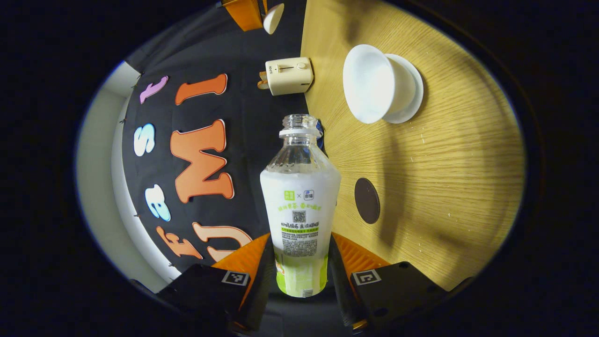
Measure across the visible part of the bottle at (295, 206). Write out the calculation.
Real size ≈ 4.7 cm
Endpoints: (267, 211), (336, 199)
Size in pixels = √((336 - 267)² + (211 - 199)²) = 70 px
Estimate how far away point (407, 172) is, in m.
0.129
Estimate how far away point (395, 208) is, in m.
0.157
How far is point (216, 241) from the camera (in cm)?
55.2
